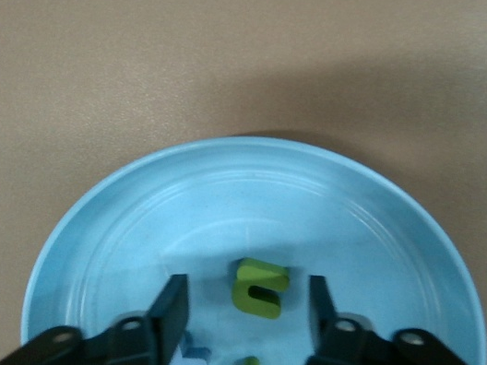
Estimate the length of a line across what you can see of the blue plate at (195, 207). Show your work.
Real span ≈ 17.4 cm
Opposite edges: (37, 262), (462, 262)
Span in pixels = 462 - 37 = 425 px
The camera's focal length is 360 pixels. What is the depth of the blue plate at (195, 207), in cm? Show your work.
Distance = focal length × real span / span in pixels = 360 × 17.4 / 425 = 14.7 cm
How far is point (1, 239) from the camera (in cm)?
17.7
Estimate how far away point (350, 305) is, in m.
0.170
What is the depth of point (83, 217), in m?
0.149
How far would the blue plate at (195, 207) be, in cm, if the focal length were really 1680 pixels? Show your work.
Distance = focal length × real span / span in pixels = 1680 × 17.4 / 425 = 68.8 cm
